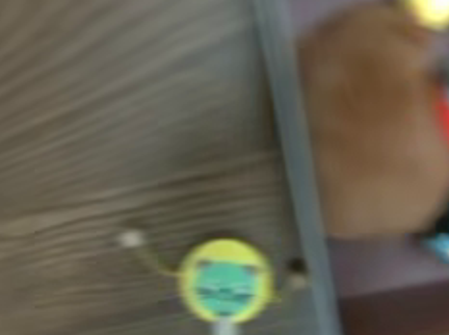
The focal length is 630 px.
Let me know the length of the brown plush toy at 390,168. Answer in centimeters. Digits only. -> 10.7
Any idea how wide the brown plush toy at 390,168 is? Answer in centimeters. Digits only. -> 5.6
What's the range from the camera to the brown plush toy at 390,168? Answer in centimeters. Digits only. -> 27.5
